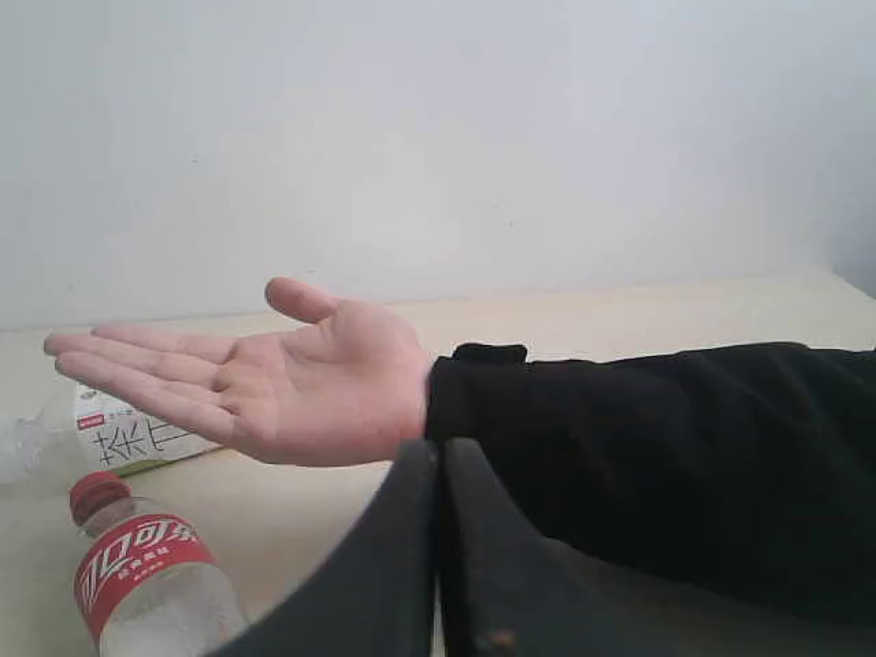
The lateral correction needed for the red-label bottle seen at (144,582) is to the left.
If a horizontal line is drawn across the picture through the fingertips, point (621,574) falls below it.
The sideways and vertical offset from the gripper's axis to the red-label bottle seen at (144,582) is 13.2 cm left and 15.4 cm down.
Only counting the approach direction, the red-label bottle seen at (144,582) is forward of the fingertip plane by 14.6 cm.
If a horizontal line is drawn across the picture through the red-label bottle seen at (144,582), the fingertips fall above it.
